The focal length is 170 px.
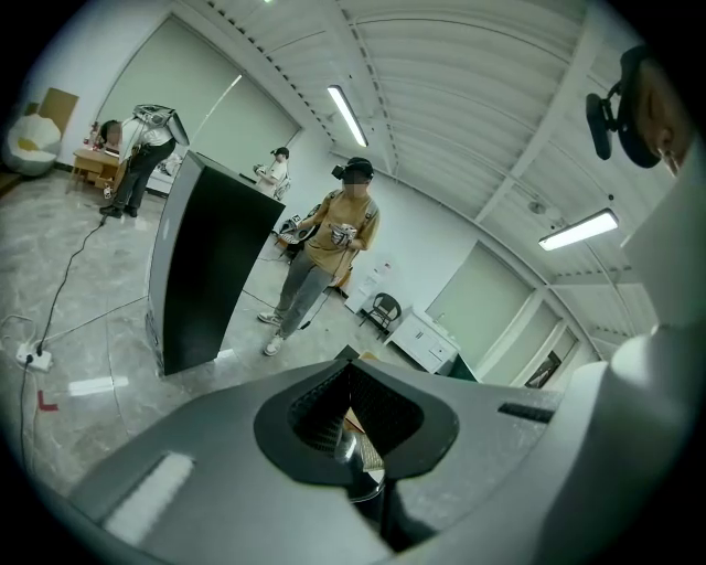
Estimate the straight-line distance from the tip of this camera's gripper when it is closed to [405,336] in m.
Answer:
2.944

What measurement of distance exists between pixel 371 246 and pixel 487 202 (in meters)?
2.368

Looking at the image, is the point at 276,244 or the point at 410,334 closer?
the point at 410,334

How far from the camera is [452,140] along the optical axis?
163.2 centimetres

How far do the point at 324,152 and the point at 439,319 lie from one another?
5.052 meters

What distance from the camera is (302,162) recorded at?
3688mm

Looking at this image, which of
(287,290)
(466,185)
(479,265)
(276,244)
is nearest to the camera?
(287,290)

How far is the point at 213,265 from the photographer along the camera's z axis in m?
0.535

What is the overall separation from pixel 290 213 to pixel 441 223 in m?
3.730

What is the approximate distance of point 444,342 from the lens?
8.254ft

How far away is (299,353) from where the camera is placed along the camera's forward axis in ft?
4.847

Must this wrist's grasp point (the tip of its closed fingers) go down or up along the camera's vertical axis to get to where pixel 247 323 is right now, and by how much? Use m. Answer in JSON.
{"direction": "down", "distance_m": 0.367}

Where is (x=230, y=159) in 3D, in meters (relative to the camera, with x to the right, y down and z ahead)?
(-2.497, -2.451, 2.518)

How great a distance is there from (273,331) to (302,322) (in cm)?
49.6

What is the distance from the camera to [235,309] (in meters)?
1.398

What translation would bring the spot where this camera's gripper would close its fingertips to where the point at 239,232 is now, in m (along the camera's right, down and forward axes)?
(-0.437, -0.231, 0.447)

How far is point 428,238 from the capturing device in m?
3.139

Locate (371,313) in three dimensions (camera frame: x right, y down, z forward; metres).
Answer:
(0.394, 0.715, 3.275)

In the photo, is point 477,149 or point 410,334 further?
point 410,334

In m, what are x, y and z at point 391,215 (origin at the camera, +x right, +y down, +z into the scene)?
(0.854, -1.360, 3.417)

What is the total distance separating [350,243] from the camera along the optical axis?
1100 millimetres

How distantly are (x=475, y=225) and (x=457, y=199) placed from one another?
25.70 inches

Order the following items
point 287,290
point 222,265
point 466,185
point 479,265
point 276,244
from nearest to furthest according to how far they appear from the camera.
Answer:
point 222,265 < point 287,290 < point 466,185 < point 479,265 < point 276,244

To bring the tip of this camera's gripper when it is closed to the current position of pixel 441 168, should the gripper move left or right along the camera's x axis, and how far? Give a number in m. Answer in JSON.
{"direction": "right", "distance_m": 1.534}

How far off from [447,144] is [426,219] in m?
1.567

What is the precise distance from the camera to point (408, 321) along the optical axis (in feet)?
8.943

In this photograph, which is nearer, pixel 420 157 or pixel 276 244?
pixel 420 157
